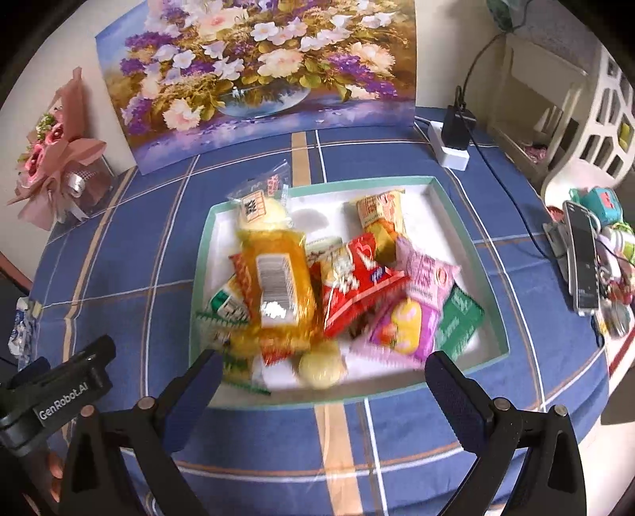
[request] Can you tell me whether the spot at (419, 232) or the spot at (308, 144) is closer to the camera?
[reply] spot at (419, 232)
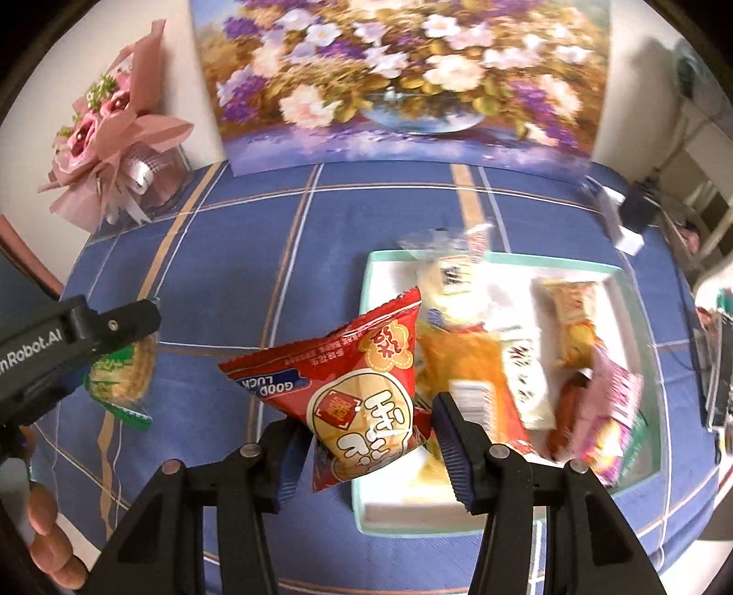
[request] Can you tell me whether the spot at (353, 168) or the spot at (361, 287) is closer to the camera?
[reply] spot at (361, 287)
